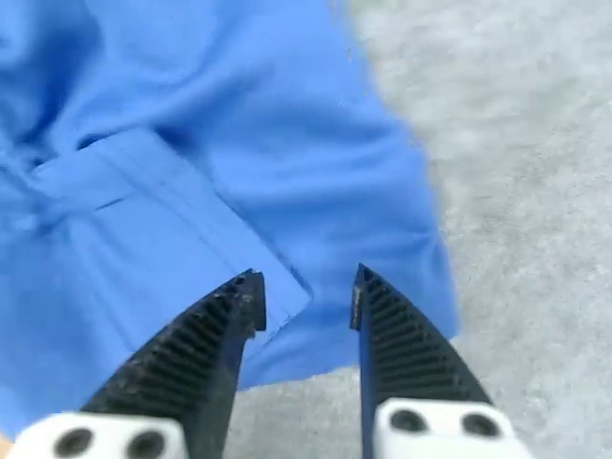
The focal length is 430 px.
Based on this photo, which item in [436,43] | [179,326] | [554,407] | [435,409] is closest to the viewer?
[435,409]

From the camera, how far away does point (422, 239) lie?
0.209 meters

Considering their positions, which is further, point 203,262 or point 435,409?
point 203,262

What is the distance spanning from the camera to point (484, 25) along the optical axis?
0.189 metres

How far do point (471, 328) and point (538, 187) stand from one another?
7.9 centimetres

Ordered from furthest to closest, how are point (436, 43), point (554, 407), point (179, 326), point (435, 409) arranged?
point (554, 407) > point (436, 43) > point (179, 326) > point (435, 409)

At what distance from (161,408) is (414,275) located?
0.155m

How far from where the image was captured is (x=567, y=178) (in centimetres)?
21.3

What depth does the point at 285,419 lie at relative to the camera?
230 mm

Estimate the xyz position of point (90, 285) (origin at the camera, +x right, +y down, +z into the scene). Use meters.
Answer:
(-0.098, 0.028, 0.204)

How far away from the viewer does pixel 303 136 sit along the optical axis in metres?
0.194

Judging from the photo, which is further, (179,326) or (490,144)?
(490,144)

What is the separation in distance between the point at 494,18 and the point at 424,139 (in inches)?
2.28

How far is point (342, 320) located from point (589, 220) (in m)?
0.135

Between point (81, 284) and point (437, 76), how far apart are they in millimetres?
188

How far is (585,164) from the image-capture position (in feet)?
0.697

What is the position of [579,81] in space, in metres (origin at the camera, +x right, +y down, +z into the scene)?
(0.129, -0.066, 0.201)

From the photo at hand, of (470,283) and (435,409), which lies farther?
(470,283)

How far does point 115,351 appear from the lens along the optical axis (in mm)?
203

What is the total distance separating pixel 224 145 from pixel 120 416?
138 mm

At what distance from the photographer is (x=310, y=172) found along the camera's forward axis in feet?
0.640

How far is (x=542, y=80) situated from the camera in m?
0.198

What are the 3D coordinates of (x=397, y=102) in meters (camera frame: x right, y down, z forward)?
(0.043, -0.054, 0.193)
